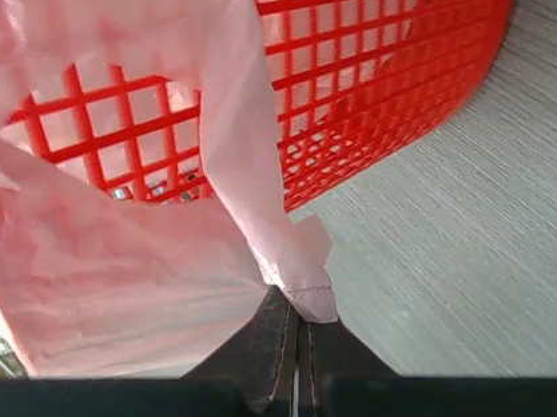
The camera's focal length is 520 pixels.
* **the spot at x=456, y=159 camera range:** 28.1 cm.
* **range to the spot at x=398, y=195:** 33.2 cm.
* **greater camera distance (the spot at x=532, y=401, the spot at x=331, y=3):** The spot at x=331, y=3.
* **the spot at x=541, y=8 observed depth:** 21.4 cm.
